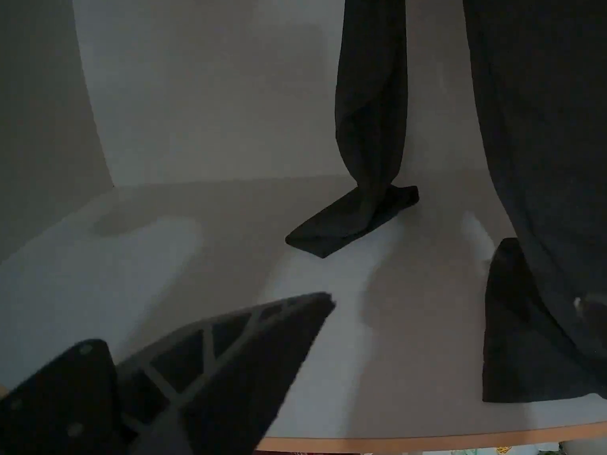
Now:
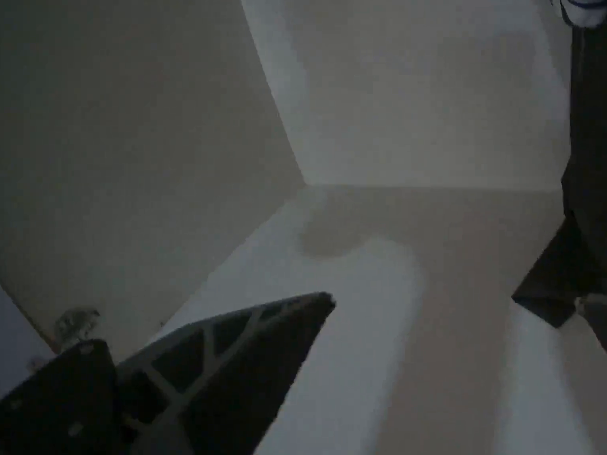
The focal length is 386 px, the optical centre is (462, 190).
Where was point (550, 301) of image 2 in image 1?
[319, 238]
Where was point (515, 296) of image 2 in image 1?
[288, 239]
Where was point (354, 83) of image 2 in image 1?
[162, 76]
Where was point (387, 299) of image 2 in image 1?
[164, 257]
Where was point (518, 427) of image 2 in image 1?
hidden
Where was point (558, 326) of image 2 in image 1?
[324, 257]
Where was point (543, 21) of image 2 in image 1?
[326, 16]
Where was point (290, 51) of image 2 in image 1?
[108, 48]
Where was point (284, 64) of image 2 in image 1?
[101, 61]
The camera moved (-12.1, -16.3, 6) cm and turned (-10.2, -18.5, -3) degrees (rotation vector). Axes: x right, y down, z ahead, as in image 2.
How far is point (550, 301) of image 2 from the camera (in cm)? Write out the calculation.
Match in image 1: (319, 238)
Lens distortion: small
Corrected for the turn = (319, 238) rotated by (10.2, 18.5, 3) degrees = (450, 164)
Parallax in y = 164 - 301 = -137 px
Pixels from centre = 164 - 190 = -26 px
Depth = (focal length * move down - pixels from centre * move ahead) / parallax = (386 * (-16.3) - (-26) * 6) / (-137) = (-6291.8 - (-156)) / (-137) = -6135.8 / (-137) = 44.8 cm
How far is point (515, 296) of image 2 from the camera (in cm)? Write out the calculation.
Match in image 1: (288, 239)
Lens distortion: small
Corrected for the turn = (288, 239) rotated by (10.2, 18.5, 3) degrees = (423, 163)
Parallax in y = 163 - 296 = -133 px
Pixels from centre = 163 - 190 = -27 px
Depth = (focal length * move down - pixels from centre * move ahead) / parallax = (386 * (-16.3) - (-27) * 6) / (-133) = (-6291.8 - (-162)) / (-133) = -6129.8 / (-133) = 46.1 cm
